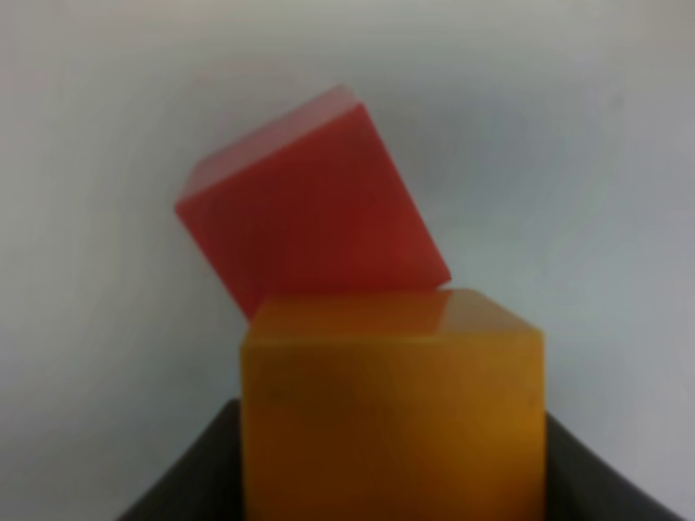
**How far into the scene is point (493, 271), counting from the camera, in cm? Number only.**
17.8

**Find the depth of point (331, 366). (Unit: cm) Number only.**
9.9

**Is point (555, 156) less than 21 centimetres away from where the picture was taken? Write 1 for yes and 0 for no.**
1

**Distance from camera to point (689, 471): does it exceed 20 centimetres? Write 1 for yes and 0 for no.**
0

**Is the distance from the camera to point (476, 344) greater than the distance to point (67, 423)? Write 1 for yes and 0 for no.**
0

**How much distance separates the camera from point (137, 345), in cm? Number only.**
16.9

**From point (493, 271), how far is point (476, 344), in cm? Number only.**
8.1

